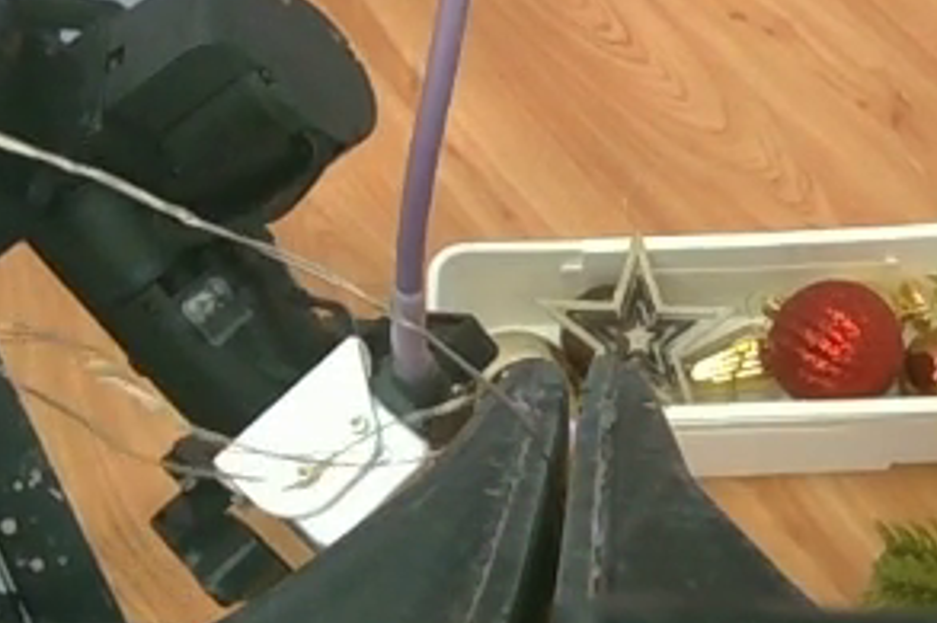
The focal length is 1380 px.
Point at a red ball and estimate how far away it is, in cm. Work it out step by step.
Location: (829, 349)
Edges: (765, 340), (903, 340)
Size in pixels = 903 - 765 = 138 px
Physical size: about 5.8 cm
Depth = focal length * physical size / size in pixels = 1380 * 5.8 / 138 = 58.0 cm
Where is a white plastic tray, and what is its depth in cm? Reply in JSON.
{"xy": [733, 266], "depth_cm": 63.1}
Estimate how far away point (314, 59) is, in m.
0.41
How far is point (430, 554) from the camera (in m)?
0.09
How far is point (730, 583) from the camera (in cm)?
8.4
